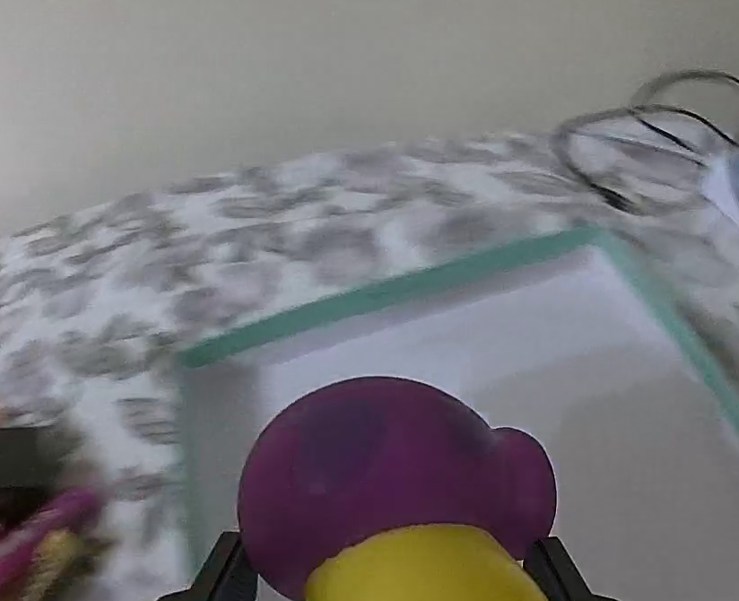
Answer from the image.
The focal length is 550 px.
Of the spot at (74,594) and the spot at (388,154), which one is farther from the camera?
The spot at (388,154).
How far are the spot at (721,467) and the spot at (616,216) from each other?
Approximately 184 millimeters.
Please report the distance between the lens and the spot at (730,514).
Approximately 183 millimeters.
